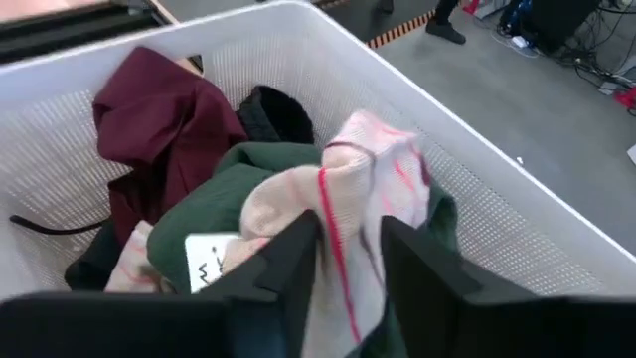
fingertip centering move for the white paper tag: Left 6.3 cm, down 2.9 cm
forward gap from the fingertips along the tool axis to the maroon garment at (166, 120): 13.2 cm
the maroon garment vertical misalignment, end effector frame: Up 1.5 cm
